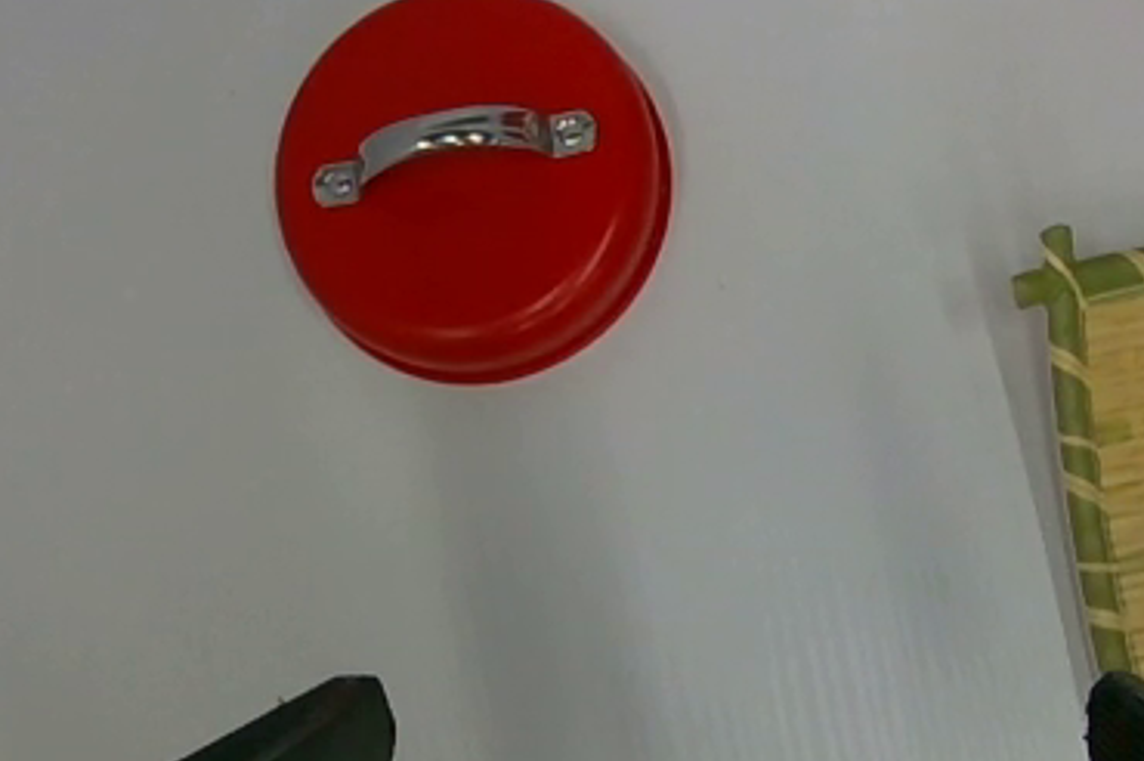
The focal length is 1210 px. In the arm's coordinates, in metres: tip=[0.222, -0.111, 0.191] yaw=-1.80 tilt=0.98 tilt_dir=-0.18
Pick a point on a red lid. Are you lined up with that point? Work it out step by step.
Red lid: at (474, 159)
Going straight down, the gripper lands at: (787, 695)
Error right in the image ≈ -0.081 m
Error up in the image ≈ 0.140 m
Image right, in the arm's axes = (cos(yaw), sin(yaw)) = (cos(-1.80), sin(-1.80)) = (-0.227, -0.974)
Image up, in the arm's axes = (-sin(yaw), cos(yaw)) = (0.974, -0.227)
Move = error right × image right + error up × image up = -0.081 × (-0.227, -0.974) + 0.140 × (0.974, -0.227) = (0.155, 0.047) m
Target = tip + move = (0.222, -0.111) + (0.155, 0.047) = (0.377, -0.064) m
Distance to move = √(0.155² + 0.047²) = 0.162 m
Lined up (within 0.02 m)? 0.162 ≥ 0.02, so no
